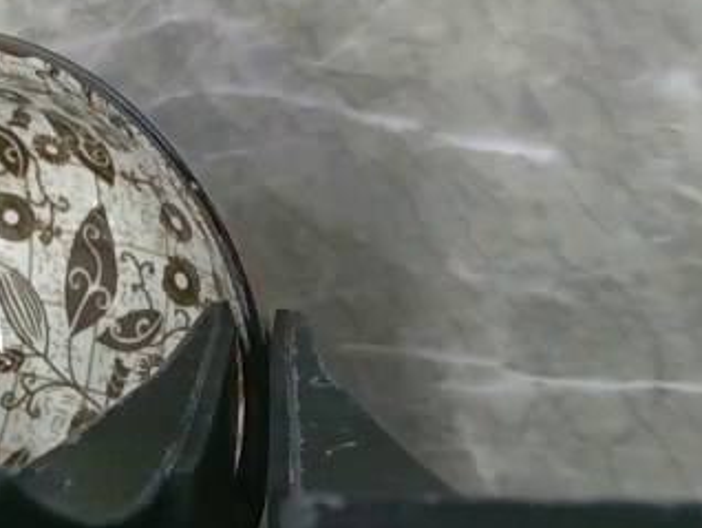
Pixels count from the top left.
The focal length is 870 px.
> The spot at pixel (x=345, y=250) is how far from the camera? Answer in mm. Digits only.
184
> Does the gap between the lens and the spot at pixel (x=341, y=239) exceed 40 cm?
no
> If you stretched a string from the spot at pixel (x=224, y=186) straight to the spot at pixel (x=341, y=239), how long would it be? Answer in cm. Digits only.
3.2
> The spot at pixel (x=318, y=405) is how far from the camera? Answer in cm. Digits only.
10.0
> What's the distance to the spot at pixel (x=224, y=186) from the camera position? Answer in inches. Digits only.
7.7
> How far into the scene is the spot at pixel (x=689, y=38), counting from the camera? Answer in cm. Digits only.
16.7
